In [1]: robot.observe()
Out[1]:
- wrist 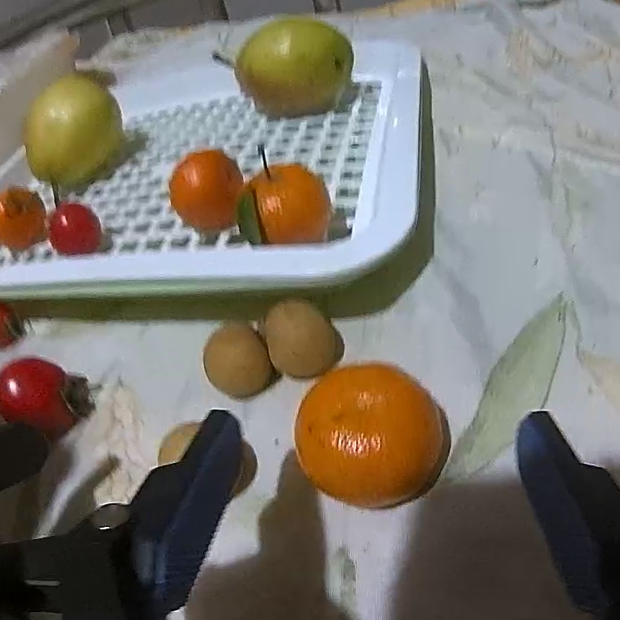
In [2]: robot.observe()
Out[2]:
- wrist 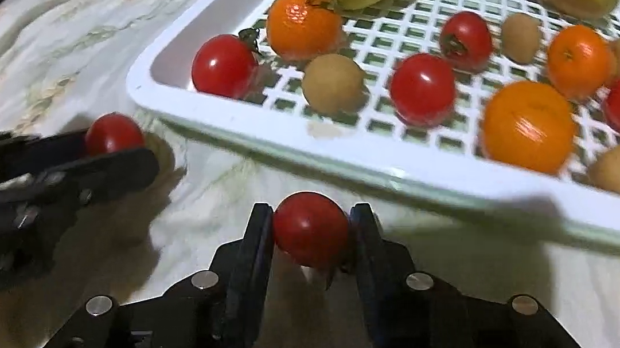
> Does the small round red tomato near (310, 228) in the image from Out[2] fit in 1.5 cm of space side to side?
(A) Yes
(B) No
B
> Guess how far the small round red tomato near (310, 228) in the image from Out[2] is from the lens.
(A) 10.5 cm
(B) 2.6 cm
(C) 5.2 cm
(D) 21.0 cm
A
